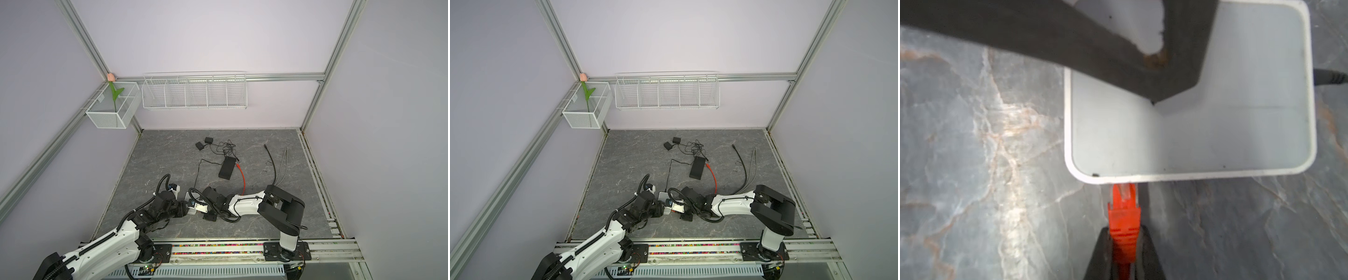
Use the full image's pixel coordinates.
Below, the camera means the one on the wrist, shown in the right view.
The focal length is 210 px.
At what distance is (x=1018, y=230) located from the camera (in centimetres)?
10.0

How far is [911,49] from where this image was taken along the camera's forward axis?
10.2cm

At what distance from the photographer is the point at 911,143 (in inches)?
3.88

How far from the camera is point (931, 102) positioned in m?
0.101

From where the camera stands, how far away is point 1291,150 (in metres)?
0.092

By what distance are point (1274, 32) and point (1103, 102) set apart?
0.080m

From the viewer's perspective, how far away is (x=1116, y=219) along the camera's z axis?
0.089m

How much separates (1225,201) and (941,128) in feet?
0.471

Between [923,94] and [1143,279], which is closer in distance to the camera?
[1143,279]

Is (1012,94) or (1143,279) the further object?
(1012,94)

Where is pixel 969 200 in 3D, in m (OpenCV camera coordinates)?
(-0.071, 0.026, 0.099)

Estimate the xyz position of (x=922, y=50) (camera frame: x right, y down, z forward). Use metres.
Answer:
(-0.103, -0.043, 0.102)

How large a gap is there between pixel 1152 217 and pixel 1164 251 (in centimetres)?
1.5

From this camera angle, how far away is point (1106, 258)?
0.076 m

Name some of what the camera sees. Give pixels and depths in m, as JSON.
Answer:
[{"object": "orange plug", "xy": [1123, 217], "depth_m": 0.090}]

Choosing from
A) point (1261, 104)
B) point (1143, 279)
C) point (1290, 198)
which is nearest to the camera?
point (1143, 279)

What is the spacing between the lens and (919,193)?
97 millimetres
